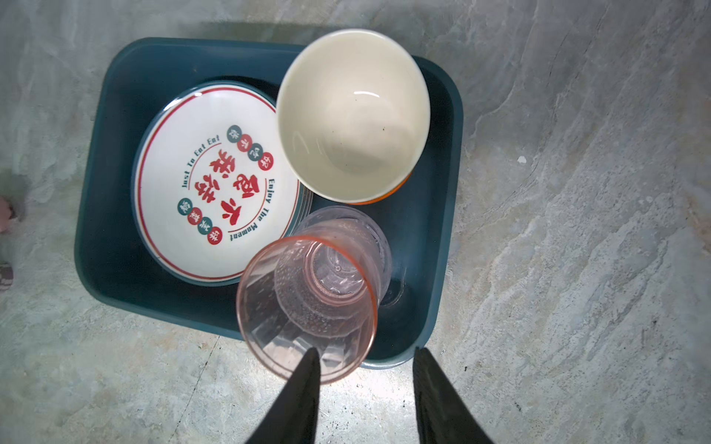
Shift the hand to face the smooth cream bowl at (354, 97): how much over and up or down? Reply in plain English.

0.3 in to the left and 3.0 in up to line up with the smooth cream bowl at (354, 97).

Is the white plate at (216, 182) leftward or rightward of the gripper? Tell me briefly.

Should be left.

How far is the smooth cream bowl at (354, 97) beyond where the jaws currently end, along the gripper axis? Tell me briefly.

7.1 in ahead.

